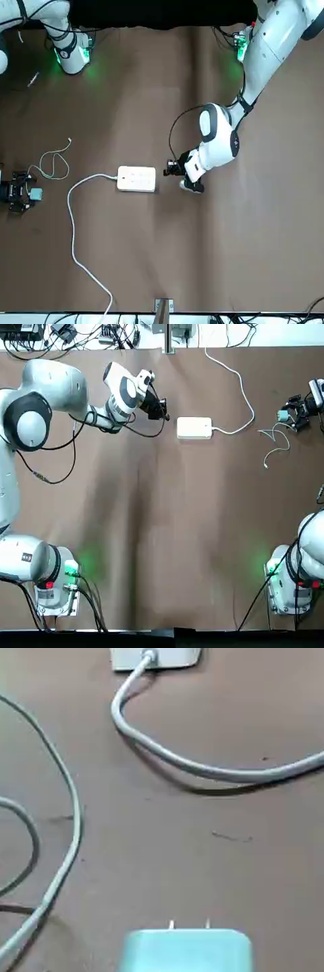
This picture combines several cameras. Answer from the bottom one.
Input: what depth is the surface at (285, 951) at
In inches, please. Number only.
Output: 6.9
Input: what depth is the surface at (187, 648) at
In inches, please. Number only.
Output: 19.2
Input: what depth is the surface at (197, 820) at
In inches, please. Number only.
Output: 10.1
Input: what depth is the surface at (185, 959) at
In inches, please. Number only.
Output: 5.7
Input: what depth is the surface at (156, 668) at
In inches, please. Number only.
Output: 20.0
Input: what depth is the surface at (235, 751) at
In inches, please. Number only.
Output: 12.8
